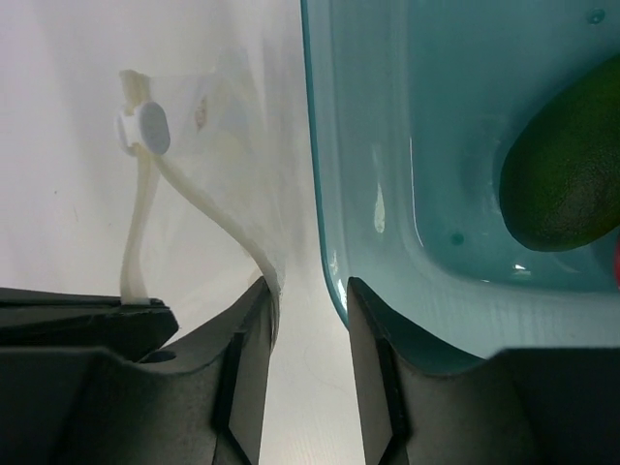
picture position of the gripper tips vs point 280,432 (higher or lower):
higher
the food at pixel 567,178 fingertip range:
122 mm
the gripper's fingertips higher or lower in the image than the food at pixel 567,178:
lower
